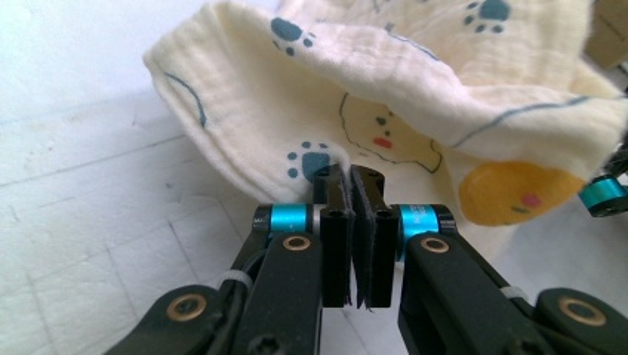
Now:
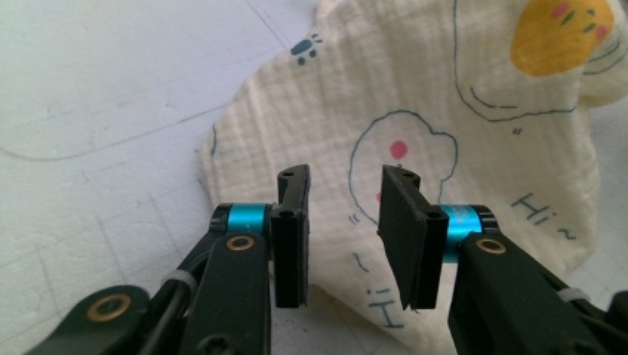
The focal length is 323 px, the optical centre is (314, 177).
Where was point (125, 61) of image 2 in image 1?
[83, 61]
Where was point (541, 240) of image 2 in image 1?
hidden
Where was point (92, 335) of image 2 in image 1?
on the gripper
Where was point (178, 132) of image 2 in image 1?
[147, 159]
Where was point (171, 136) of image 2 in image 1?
[137, 165]
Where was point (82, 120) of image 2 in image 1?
[16, 136]
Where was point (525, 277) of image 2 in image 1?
on the gripper
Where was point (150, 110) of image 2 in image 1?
[112, 128]
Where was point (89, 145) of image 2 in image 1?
[25, 171]
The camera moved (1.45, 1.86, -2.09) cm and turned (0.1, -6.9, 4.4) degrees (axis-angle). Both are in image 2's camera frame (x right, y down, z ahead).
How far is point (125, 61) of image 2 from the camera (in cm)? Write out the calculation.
Same point in image 1: (83, 61)
Lens distortion: small
Without the rotation = (83, 61) rotated by (-0.1, 6.9, -4.4) degrees = (130, 86)
Disparity in y = 86 - 61 = 25 px
Pixels from centre = 86 - 177 = -91 px
Depth = (focal length * move down - pixels from centre * move ahead) / disparity = (323 * 1.86 - (-91) * (-2.09)) / 25 = (600.78 - 190.19) / 25 = 410.59 / 25 = 16.4 cm
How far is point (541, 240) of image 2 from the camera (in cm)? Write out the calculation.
Same point in image 1: hidden, so can't triangulate
Depth ≈ 12.4 cm
